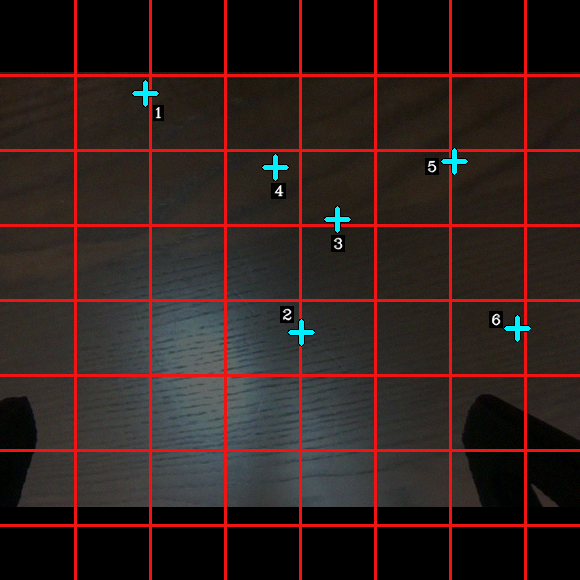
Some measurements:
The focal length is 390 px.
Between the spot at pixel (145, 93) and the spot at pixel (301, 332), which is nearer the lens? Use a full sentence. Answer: Between the spot at pixel (145, 93) and the spot at pixel (301, 332), the nearer to the camera turns out to be the spot at pixel (145, 93).
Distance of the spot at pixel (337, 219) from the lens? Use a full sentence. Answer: The camera is separated from the spot at pixel (337, 219) by 0.200 meters.
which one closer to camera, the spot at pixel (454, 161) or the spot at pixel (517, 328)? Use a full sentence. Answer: Comparing the spot at pixel (454, 161) and the spot at pixel (517, 328), the smaller distance from the camera belongs to the spot at pixel (454, 161).
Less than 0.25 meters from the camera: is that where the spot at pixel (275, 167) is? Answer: Yes
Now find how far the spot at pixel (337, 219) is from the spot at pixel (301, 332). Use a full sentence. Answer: The estimated distance from the spot at pixel (337, 219) to the spot at pixel (301, 332) is 0.066 meters.
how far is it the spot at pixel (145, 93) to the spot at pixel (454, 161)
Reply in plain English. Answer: Straight-line distance, the spot at pixel (145, 93) to the spot at pixel (454, 161): 0.150 meters.
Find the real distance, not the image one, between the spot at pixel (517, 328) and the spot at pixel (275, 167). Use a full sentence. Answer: Measured point to point, the spot at pixel (517, 328) and the spot at pixel (275, 167) are 0.156 meters apart.
